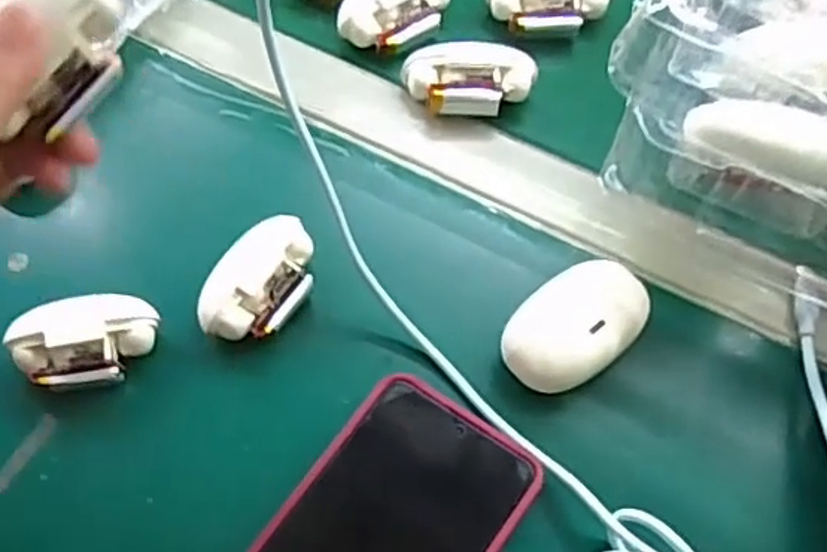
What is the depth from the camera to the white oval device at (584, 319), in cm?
36.4
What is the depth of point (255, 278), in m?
0.366
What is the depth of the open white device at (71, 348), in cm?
37.2
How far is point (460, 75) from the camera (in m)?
0.411
